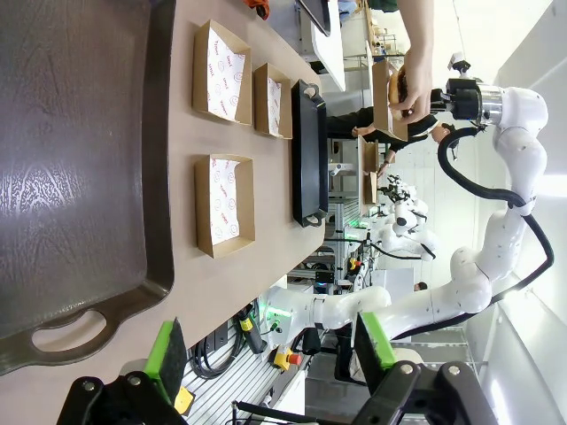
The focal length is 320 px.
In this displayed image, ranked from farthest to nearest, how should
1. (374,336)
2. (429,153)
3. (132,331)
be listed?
1. (429,153)
2. (132,331)
3. (374,336)

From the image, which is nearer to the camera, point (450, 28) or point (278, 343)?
point (278, 343)

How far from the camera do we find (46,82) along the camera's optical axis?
0.207 metres

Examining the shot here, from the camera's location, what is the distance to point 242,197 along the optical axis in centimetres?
54.0

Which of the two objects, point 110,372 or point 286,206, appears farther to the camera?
point 286,206

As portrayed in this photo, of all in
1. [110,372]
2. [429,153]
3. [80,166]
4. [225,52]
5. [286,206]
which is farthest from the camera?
[429,153]

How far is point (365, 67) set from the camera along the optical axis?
10.888 feet

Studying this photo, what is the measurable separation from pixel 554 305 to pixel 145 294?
2.961 m

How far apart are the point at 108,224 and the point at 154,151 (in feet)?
0.316

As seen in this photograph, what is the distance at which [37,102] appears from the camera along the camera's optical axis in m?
0.202

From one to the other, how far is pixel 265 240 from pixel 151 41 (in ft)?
1.464

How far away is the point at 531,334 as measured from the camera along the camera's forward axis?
2.258 m

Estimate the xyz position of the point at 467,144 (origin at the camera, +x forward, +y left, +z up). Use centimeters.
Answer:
(366.5, -242.6, 94.7)

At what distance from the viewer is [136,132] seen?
12.68 inches

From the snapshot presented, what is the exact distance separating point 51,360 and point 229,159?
1.270 feet

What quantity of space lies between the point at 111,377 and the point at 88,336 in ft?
0.205

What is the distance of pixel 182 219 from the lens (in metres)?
0.411

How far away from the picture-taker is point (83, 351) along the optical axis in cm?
22.2

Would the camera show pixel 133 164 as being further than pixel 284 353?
No

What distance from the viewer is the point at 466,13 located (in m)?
2.838

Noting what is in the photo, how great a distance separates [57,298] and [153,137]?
19.9 cm

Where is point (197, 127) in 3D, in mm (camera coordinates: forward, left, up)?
(432, 121, 126)

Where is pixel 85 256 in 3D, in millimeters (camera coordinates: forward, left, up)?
(264, 188, -38)
